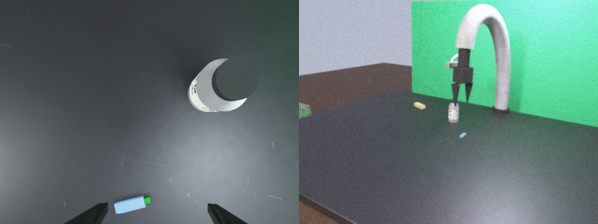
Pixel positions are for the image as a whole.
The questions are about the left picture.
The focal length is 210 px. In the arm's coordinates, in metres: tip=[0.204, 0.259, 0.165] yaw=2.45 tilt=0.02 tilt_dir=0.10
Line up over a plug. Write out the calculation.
Plug: pixel (131, 204)
Spot straight below the gripper: (160, 165)
Gap right in the picture ~ -0.033 m
Gap up in the picture ~ -0.044 m
Picture right, in the arm's axes = (cos(yaw), sin(yaw)) = (cos(2.45), sin(2.45)) = (-0.770, 0.638)
Picture up, in the arm's axes = (-sin(yaw), cos(yaw)) = (-0.638, -0.770)
Move = gap right * picture right + gap up * picture up = -0.033 * (-0.770, 0.638) + (-0.044) * (-0.638, -0.770) = (0.053, 0.013) m
New position = tip + move = (0.204, 0.259) + (0.053, 0.013) = (0.257, 0.272) m
Distance to move = sqrt(0.053**2 + 0.013**2) = 0.055 m
Lined up before the move (within 0.02 m)? 0.055 >= 0.02, so no
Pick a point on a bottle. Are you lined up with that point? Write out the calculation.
Bottle: pixel (223, 84)
Spot straight below the gripper: (160, 165)
Gap right in the picture ~ 0.044 m
Gap up in the picture ~ 0.082 m
Picture right, in the arm's axes = (cos(yaw), sin(yaw)) = (cos(2.45), sin(2.45)) = (-0.770, 0.638)
Picture up, in the arm's axes = (-sin(yaw), cos(yaw)) = (-0.638, -0.770)
Move = gap right * picture right + gap up * picture up = 0.044 * (-0.770, 0.638) + 0.082 * (-0.638, -0.770) = (-0.086, -0.035) m
New position = tip + move = (0.204, 0.259) + (-0.086, -0.035) = (0.118, 0.224) m
Distance to move = sqrt((-0.086)**2 + (-0.035)**2) = 0.093 m
Lined up (within 0.02 m)? 0.093 >= 0.02, so no
